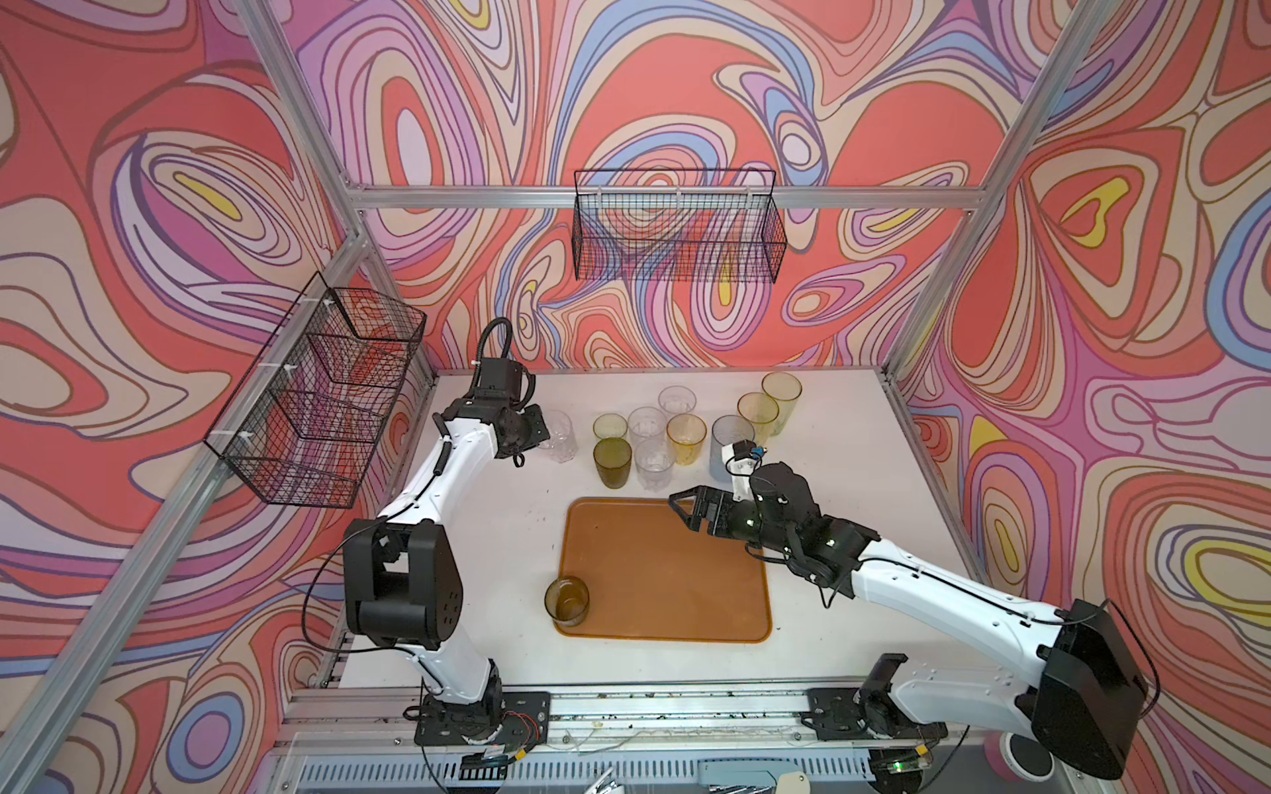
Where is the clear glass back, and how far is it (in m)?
(674, 399), 1.125 m
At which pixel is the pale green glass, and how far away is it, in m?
(606, 426), 1.038 m
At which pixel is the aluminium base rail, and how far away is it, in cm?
(360, 719), 76.7 cm
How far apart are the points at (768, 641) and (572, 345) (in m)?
0.784
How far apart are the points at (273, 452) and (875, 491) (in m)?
1.074
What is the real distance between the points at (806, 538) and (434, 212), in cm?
89.3
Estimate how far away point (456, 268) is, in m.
1.043
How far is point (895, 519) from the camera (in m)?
0.981
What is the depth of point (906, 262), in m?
1.048
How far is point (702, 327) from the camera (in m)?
1.179
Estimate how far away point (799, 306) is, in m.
1.132
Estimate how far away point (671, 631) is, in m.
0.836
